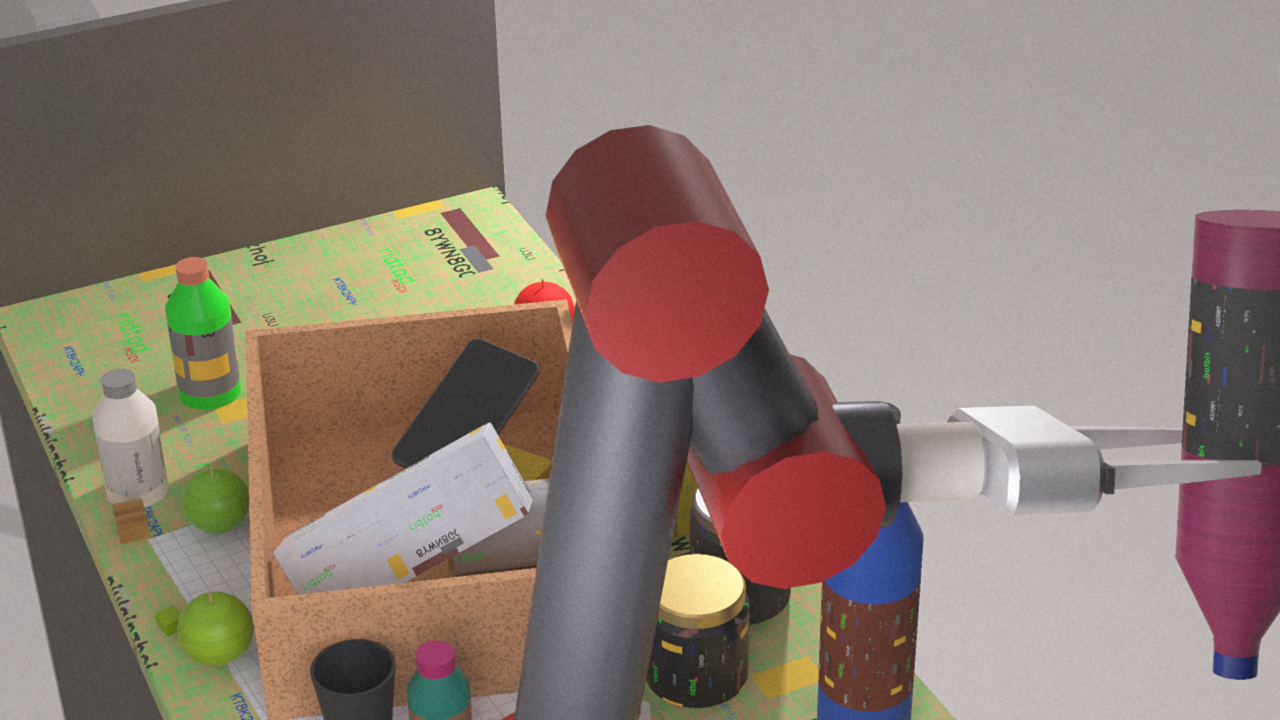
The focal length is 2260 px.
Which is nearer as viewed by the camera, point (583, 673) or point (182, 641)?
point (583, 673)

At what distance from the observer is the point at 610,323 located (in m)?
1.264

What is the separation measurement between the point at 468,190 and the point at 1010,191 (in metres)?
2.078

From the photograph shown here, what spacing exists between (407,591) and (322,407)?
15.88 inches

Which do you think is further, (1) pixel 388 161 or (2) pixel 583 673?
(1) pixel 388 161

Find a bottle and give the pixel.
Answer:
(129, 441)

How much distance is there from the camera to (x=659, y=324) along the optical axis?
4.174 ft

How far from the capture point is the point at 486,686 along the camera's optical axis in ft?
6.068

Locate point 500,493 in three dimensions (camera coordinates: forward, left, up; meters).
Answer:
(1.858, 0.115, -0.110)

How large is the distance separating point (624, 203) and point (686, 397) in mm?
135

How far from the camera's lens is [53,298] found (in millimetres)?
2373

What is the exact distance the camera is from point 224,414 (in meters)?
2.194

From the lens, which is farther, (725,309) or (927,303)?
(927,303)

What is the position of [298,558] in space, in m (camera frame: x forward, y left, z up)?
(1.868, 0.282, -0.164)

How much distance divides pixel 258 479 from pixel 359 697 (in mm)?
253

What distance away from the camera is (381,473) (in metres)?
2.103

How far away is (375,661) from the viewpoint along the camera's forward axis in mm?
1792

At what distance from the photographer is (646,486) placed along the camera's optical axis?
53.43 inches
